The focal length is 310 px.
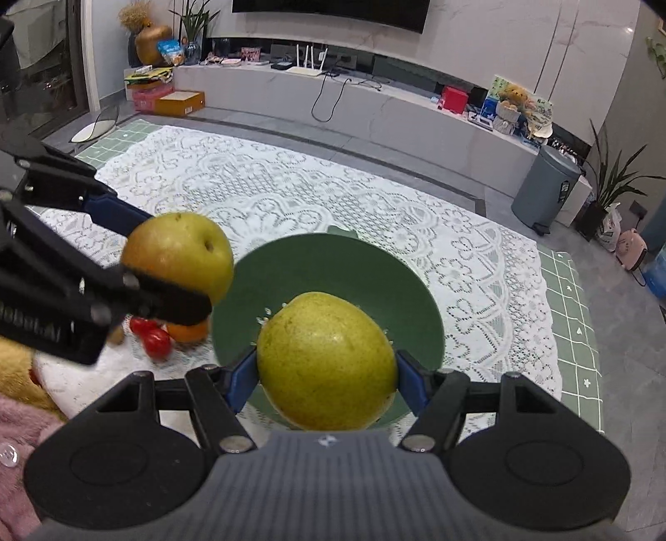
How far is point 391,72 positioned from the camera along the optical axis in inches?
62.93

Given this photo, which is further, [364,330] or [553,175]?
[553,175]

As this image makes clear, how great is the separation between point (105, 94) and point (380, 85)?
7.932 ft

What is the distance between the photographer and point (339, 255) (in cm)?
32.7

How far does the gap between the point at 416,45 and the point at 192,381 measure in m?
1.961

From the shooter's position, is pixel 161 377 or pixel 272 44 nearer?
pixel 161 377

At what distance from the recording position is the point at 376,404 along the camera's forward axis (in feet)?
0.380

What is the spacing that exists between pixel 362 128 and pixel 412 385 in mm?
1772

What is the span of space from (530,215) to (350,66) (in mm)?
1367

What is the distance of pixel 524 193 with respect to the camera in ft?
4.455

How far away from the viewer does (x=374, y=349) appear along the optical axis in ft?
0.386

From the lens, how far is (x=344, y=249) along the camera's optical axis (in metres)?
0.324

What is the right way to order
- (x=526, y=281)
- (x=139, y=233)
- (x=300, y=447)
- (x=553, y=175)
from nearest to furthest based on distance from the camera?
(x=300, y=447)
(x=139, y=233)
(x=526, y=281)
(x=553, y=175)

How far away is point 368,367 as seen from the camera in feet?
0.371

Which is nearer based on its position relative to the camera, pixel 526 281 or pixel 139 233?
pixel 139 233

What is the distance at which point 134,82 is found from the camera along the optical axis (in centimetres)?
163.5

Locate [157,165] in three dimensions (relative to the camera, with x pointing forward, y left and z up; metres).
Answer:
(0.530, 0.342, 0.232)

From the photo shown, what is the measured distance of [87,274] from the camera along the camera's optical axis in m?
0.079

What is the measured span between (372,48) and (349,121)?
1.703ft

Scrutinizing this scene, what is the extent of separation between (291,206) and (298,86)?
58.55 inches

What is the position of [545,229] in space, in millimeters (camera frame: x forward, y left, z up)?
(1324, -1130, 264)

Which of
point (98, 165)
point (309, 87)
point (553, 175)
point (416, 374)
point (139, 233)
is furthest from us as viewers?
point (309, 87)

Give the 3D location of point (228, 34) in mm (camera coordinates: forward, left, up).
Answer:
(1638, 718, 1774)
